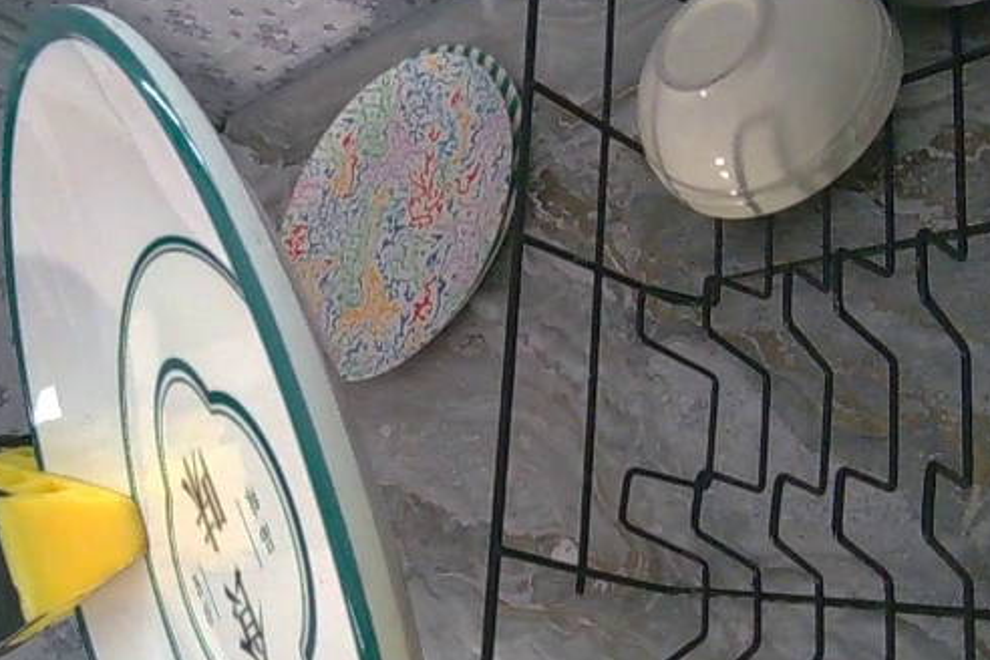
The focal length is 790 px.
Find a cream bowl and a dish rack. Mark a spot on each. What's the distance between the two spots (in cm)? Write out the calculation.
Cream bowl: pixel (769, 85), depth ≈ 32.3 cm
Dish rack: pixel (799, 564), depth ≈ 34.8 cm
Offset in the image plane ≈ 20.4 cm
Depth offset = 34.8 − 32.3 = 2.5 cm
Straight-line distance = √(offset in the image plane² + depth offset²) = √(20.4² + 2.5²) = 20.6 cm
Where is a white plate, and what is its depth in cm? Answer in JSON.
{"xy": [178, 387], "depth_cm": 17.3}
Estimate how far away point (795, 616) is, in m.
0.346
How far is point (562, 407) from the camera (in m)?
0.461
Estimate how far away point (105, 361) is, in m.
0.196
